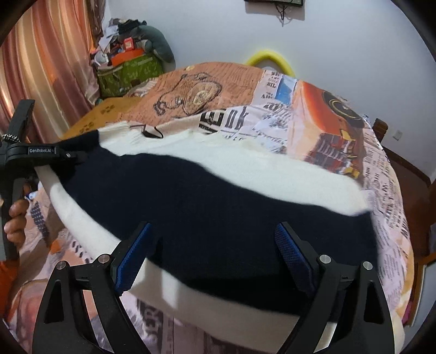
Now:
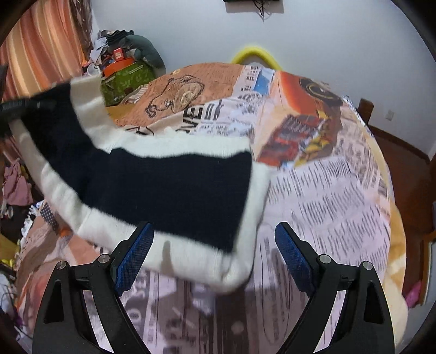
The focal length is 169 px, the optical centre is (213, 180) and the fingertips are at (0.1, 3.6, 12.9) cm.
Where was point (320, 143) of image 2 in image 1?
[353, 174]
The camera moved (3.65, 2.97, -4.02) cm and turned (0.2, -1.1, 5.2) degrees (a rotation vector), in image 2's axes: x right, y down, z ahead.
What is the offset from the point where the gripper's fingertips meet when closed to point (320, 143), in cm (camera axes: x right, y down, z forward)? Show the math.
Same point in image 1: (353, 174)
Lens distortion: too large to triangulate
Estimated depth ≈ 21.2 cm
Right of the camera ≈ 16.1 cm
Down from the camera ≈ -5.5 cm
Offset = (right, down, depth) - fingertips = (16.1, -5.5, 21.2) - (0.1, 3.6, 12.9) = (16.0, -9.1, 8.3) cm
Between the fingers? no
